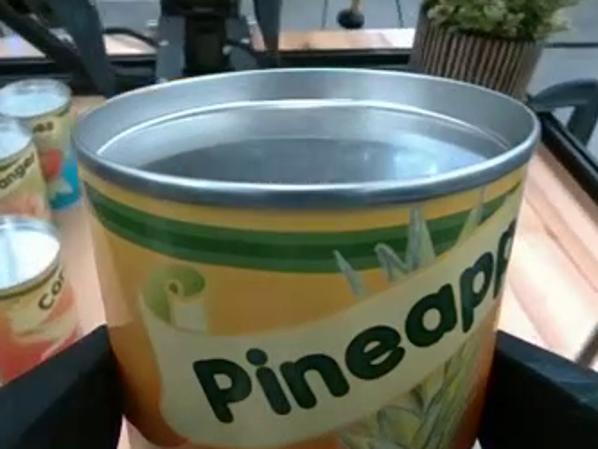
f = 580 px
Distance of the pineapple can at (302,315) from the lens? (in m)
about 0.067 m
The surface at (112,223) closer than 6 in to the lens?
yes
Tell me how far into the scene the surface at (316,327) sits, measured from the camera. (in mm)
about 68 mm
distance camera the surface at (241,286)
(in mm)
about 66 mm
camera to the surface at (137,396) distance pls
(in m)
about 0.083 m
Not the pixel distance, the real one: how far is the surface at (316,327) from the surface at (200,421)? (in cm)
about 2.2 cm
